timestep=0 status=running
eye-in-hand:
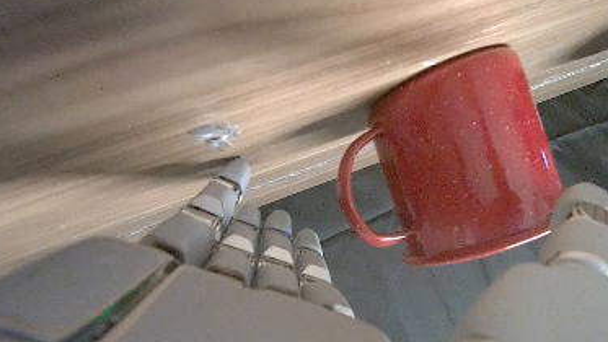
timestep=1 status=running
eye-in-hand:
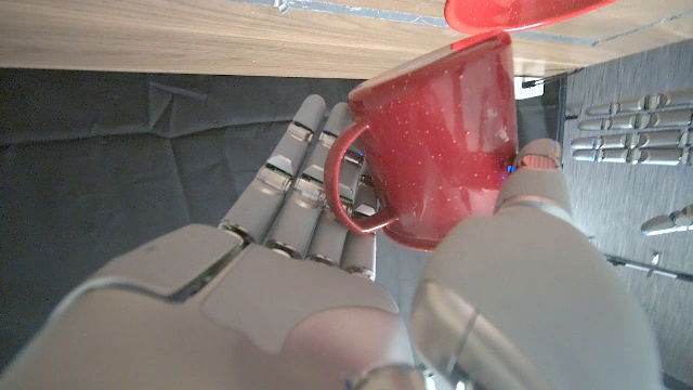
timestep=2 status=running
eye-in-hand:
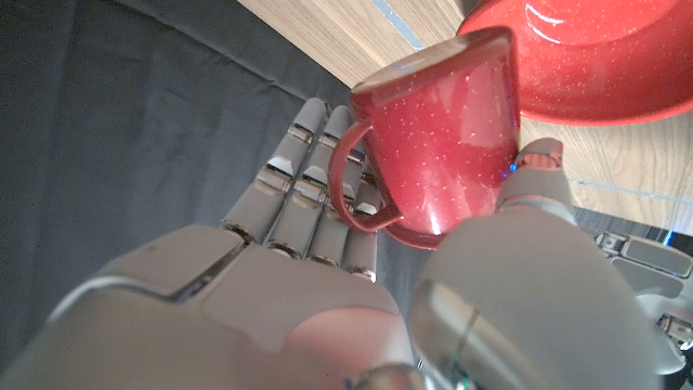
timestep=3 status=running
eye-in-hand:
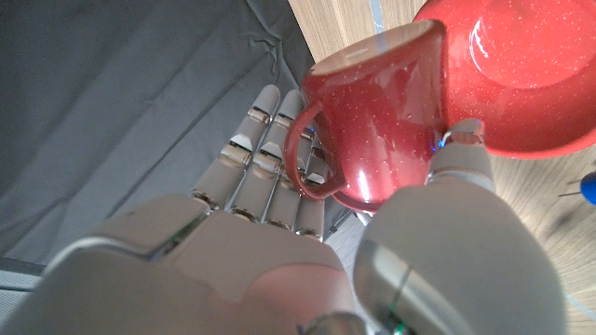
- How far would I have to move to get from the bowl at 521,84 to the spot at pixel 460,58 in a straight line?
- ~6.1 centimetres
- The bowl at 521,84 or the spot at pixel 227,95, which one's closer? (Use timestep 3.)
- the bowl at 521,84
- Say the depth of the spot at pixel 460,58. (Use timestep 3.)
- 23.0 centimetres, roughly.
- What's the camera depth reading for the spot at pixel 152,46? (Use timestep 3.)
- Its depth is about 40.1 centimetres.
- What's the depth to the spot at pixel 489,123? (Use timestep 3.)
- Roughly 23.0 centimetres from the viewpoint.
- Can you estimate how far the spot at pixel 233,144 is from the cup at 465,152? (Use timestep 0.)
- It's about 10.1 centimetres.
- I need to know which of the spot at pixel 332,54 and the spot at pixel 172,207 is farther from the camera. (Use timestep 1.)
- That's the spot at pixel 172,207.
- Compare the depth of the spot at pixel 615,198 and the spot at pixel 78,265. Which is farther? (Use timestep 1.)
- I think the spot at pixel 615,198.
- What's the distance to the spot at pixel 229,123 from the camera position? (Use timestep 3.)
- Depth: 54.5 centimetres.
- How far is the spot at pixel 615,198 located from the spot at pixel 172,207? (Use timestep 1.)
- I'd say 149.4 centimetres.
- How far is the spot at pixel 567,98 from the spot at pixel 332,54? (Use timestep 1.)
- The distance is about 86.8 centimetres.
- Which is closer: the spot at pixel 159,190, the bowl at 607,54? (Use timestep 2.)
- The bowl at 607,54 is nearer.
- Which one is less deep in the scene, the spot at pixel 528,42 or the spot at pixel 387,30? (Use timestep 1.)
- I'd say the spot at pixel 387,30.
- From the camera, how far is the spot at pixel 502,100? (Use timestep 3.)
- Around 22.3 centimetres.
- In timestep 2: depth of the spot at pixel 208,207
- Around 49.5 centimetres.
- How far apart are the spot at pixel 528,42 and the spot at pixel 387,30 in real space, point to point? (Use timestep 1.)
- Somewhere around 29.1 centimetres.
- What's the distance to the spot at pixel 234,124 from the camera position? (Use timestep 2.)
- I'd estimate 47.5 centimetres.
